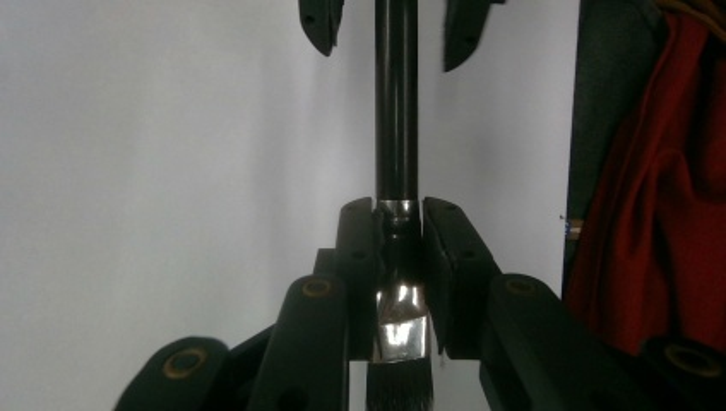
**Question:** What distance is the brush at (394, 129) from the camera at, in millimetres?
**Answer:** 83 millimetres, roughly.

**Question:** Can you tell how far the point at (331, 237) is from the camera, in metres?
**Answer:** Close to 0.158 metres.

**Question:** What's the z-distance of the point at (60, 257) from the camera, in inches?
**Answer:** Roughly 5.6 inches.

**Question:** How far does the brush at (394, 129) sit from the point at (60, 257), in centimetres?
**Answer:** 14.3 centimetres

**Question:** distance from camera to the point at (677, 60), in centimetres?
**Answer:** That's 23.8 centimetres.

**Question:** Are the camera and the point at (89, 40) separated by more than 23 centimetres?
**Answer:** no

